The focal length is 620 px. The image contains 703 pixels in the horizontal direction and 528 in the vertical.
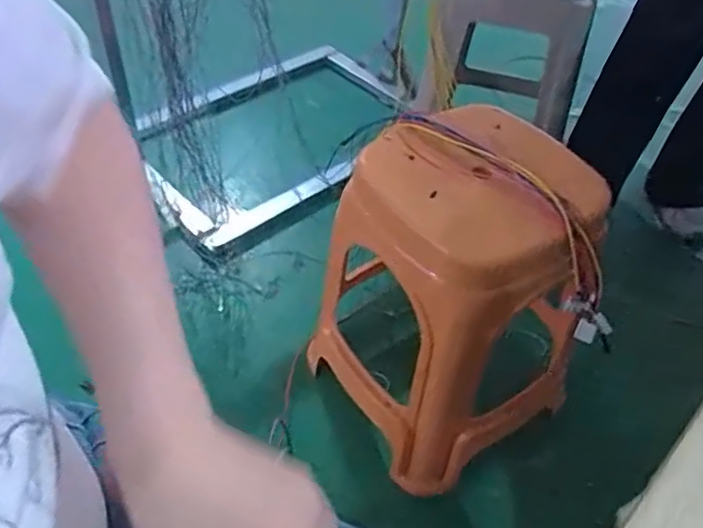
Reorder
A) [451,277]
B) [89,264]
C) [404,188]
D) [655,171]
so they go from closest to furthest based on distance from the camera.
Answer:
[89,264] → [451,277] → [404,188] → [655,171]

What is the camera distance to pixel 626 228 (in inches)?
54.17

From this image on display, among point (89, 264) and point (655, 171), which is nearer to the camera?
point (89, 264)

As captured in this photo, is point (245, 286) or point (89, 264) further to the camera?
point (245, 286)

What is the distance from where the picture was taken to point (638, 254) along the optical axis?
1.338 metres

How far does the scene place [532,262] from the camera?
2.321ft

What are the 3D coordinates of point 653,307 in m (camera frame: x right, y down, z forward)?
(0.612, 0.087, 1.252)

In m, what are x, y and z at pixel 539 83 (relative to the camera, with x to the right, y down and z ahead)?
(0.419, -0.401, 1.376)

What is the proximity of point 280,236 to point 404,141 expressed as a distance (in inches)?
19.94

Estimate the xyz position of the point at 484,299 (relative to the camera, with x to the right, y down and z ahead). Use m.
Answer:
(0.154, 0.041, 0.716)

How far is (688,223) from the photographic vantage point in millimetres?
1347

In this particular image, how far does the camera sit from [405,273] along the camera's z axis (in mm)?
740

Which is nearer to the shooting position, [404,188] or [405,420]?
[404,188]

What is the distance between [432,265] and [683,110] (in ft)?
3.544

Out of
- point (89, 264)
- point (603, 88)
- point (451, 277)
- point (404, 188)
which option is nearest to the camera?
point (89, 264)

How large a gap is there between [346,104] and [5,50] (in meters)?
1.447

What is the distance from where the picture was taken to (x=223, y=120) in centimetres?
143.6

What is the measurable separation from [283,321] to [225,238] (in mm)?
212

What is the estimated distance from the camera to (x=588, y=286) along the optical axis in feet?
2.394

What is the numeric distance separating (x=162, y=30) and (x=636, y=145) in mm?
1180

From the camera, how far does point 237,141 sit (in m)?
1.444

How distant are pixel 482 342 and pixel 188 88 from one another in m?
0.616

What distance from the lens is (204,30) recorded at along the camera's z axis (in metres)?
0.932
